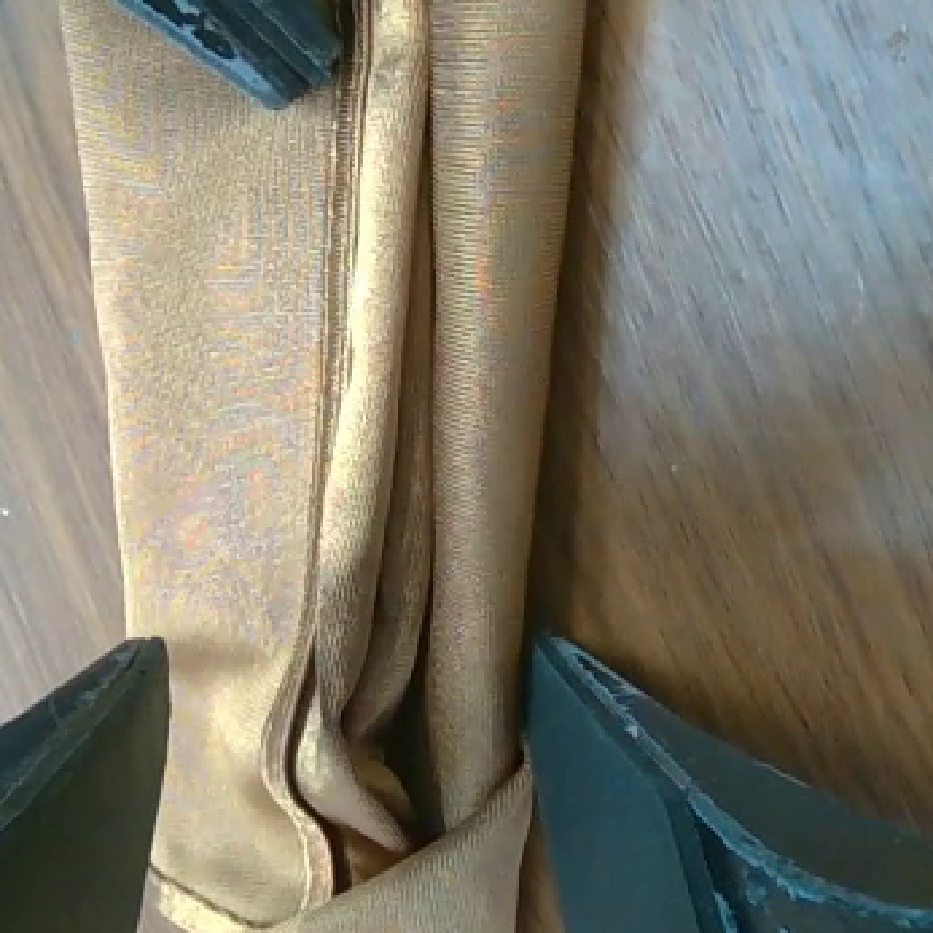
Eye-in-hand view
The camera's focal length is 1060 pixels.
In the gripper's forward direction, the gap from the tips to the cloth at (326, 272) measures 0.039 metres.
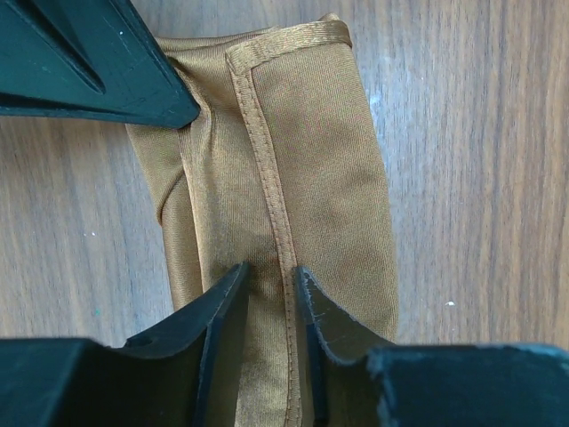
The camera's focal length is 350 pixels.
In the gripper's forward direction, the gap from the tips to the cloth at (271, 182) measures 0.024 metres.
